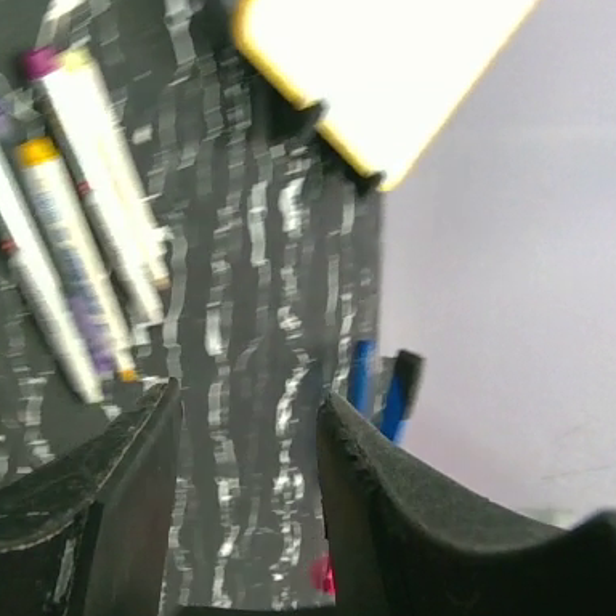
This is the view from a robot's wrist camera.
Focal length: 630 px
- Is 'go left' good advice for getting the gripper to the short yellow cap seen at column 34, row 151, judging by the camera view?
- Yes.
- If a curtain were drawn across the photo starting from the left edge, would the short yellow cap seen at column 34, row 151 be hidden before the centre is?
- Yes.
